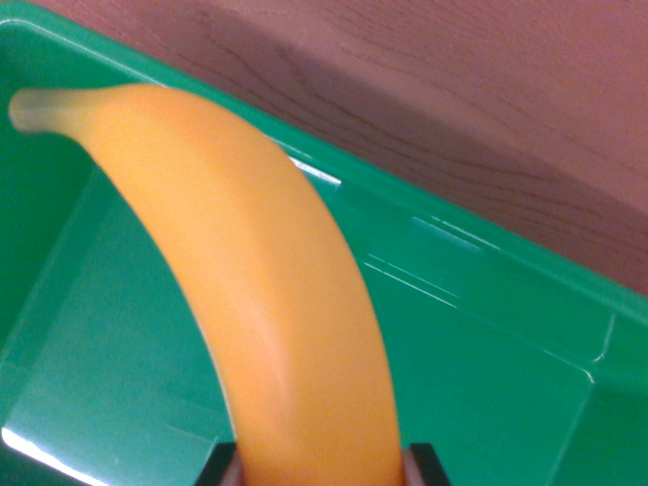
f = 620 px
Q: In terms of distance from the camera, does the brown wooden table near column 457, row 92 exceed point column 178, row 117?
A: Yes
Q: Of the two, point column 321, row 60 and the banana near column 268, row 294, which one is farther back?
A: point column 321, row 60
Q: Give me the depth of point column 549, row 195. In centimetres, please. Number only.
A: 40.6
